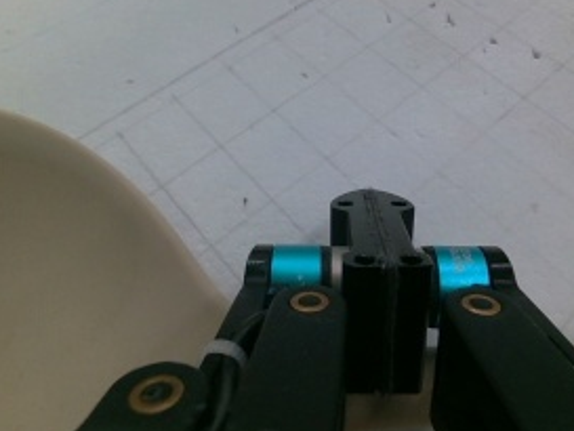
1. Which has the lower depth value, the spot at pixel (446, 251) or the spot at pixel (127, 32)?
The spot at pixel (446, 251).
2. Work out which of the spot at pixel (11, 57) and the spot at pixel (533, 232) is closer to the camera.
The spot at pixel (533, 232).
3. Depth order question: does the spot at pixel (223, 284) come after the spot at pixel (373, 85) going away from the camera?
No.
